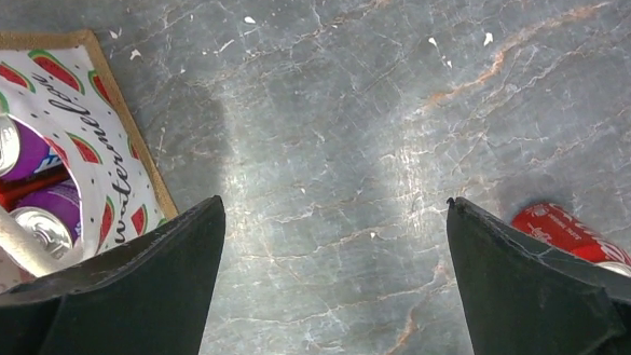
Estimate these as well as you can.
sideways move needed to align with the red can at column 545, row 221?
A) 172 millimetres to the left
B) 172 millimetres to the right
B) 172 millimetres to the right
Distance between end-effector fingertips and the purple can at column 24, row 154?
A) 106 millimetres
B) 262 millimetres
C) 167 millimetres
B) 262 millimetres
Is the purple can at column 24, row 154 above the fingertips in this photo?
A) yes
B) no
A) yes
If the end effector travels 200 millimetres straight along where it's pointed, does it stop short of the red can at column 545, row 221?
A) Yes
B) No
B) No
